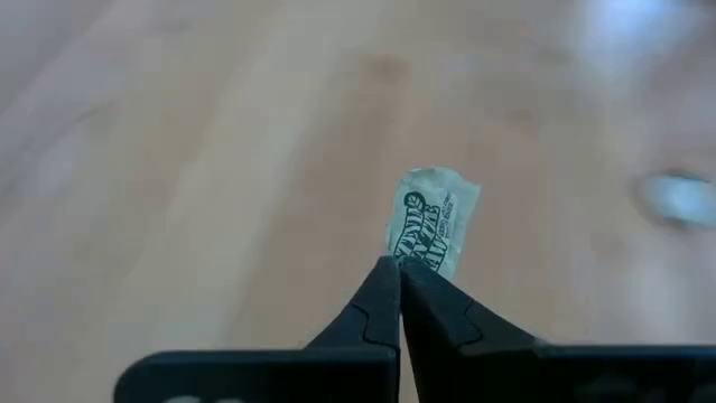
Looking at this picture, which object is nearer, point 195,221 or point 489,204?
point 195,221

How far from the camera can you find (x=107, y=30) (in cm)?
21.3

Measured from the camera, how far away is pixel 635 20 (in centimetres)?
33.6

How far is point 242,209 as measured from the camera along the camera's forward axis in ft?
0.571

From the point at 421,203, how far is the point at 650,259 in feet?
0.566

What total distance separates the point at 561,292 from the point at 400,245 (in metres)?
0.116

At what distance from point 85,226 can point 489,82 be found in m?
0.250

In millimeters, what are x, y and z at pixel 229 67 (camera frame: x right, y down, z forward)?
(-77, -80, 216)

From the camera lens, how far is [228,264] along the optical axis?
0.526 feet

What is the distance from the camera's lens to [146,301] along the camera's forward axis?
0.147 meters

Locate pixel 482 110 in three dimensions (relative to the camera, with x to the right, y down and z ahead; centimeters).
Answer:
(8.2, -6.0, 23.9)

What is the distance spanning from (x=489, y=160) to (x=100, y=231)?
0.670 feet

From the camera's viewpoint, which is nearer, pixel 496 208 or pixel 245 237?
pixel 245 237

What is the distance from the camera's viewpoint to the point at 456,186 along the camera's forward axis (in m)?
0.121

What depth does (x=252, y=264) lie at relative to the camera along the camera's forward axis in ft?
0.532

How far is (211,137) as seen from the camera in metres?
0.191

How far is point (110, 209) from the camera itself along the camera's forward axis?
0.533 feet

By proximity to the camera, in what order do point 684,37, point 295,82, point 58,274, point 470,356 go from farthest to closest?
point 684,37
point 295,82
point 58,274
point 470,356

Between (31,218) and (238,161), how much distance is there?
0.089 meters

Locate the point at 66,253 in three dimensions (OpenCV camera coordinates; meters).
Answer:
(-0.121, 0.022, 0.150)

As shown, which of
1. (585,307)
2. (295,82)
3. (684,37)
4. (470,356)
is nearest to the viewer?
(470,356)

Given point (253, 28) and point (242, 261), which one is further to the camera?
point (253, 28)

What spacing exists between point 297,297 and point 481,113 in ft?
0.544
